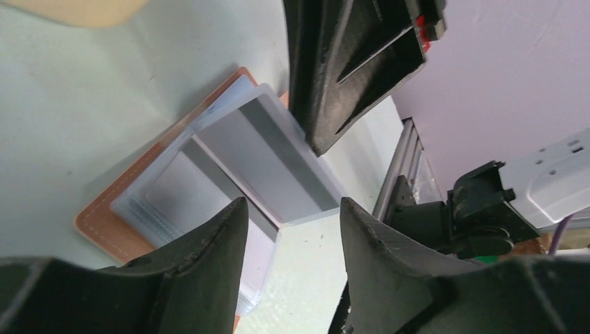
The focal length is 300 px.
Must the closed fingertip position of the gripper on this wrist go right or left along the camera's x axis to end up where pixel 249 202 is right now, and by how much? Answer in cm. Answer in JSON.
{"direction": "left", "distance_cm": 2.8}

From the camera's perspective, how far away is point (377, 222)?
0.355ft

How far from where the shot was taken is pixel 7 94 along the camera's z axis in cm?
11.9

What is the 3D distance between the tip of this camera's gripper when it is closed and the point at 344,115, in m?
0.055

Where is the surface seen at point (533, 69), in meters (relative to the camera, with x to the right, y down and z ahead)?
(0.412, -0.172, 0.515)

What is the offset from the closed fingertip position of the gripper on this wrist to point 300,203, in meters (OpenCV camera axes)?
(0.004, 0.004, 0.037)

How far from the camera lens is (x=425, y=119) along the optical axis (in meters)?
0.633

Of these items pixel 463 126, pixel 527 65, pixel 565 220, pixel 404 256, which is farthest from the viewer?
pixel 463 126

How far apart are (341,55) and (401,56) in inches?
1.69

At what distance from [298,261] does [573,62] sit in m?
0.576

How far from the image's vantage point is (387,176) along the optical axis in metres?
0.447

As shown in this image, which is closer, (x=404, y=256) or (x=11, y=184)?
(x=404, y=256)

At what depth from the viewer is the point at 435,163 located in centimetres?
67.2

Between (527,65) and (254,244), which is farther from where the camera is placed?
(527,65)

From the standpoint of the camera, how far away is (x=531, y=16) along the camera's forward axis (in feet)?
1.581

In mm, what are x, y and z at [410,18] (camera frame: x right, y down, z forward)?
(58, -76, 151)

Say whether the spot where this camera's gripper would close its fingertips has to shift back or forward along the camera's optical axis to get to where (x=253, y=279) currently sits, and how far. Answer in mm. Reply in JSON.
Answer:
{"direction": "forward", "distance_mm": 24}

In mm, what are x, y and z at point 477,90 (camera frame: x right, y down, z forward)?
(346, -147, 567)

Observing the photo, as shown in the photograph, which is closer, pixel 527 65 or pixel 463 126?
pixel 527 65

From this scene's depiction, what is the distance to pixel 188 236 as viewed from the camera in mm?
95

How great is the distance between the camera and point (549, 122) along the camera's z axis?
1.781 feet

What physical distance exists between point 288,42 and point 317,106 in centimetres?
4.4

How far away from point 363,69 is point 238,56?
120mm

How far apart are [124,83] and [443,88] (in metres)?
0.587

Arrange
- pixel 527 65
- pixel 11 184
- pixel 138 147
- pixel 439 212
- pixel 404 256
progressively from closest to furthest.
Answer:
pixel 404 256 < pixel 11 184 < pixel 138 147 < pixel 439 212 < pixel 527 65

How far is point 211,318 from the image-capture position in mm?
85
